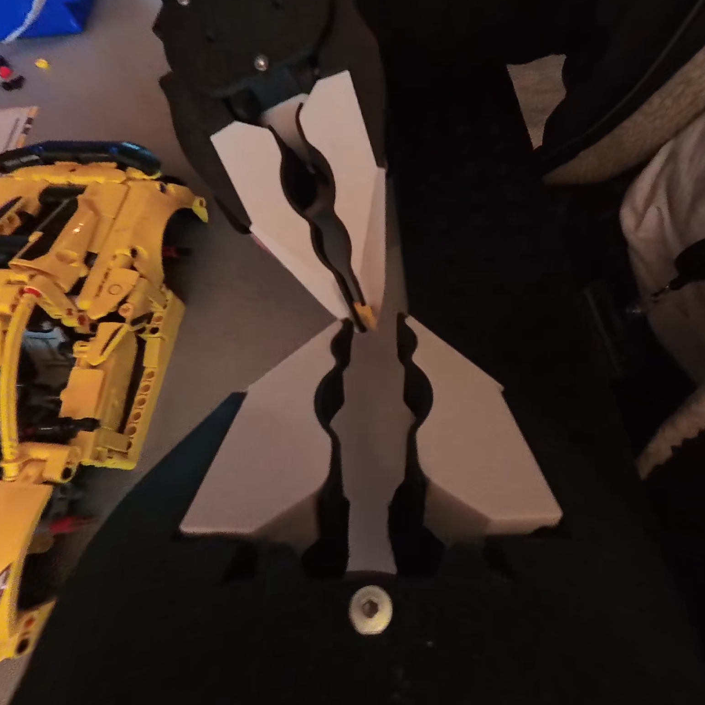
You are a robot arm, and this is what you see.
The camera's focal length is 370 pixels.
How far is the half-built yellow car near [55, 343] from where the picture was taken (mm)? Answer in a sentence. In camera coordinates, the half-built yellow car near [55, 343] has a depth of 199mm.
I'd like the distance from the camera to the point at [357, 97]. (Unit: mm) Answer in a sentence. The distance from the camera to the point at [357, 97] comes out to 149mm.
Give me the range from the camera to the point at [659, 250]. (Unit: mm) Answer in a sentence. Seen from the camera, the point at [659, 250] lies at a depth of 223mm.
